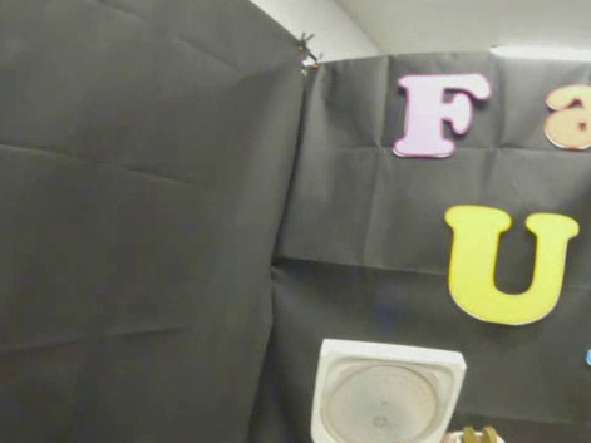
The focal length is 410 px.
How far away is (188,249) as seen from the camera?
103.7 cm

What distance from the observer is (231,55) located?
3.964 ft

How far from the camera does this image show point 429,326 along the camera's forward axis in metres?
1.025

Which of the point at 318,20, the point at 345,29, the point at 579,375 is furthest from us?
the point at 345,29

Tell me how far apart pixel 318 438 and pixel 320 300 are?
59.5cm

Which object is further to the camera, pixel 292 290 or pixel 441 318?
pixel 292 290

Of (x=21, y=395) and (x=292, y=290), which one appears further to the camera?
(x=292, y=290)

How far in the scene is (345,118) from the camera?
55.61 inches

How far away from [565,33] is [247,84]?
2.828m

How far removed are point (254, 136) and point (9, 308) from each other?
929mm

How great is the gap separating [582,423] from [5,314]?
139.6 cm

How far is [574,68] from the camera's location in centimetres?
102.7

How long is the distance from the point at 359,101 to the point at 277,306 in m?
0.885

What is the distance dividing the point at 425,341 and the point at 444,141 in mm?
703

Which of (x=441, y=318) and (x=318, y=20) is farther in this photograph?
(x=318, y=20)

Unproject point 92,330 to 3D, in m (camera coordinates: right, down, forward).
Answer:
(-0.452, 0.254, 0.769)

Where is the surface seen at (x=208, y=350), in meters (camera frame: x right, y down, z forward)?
(-0.248, 0.404, 1.049)

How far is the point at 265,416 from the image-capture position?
1173 mm

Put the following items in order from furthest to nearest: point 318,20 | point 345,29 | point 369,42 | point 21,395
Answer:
point 369,42
point 345,29
point 318,20
point 21,395

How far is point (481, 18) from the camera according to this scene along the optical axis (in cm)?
262.5

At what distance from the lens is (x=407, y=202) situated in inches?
46.38

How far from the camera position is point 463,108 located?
3.876ft

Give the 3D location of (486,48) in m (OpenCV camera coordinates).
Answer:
(1.624, -1.821, 2.972)
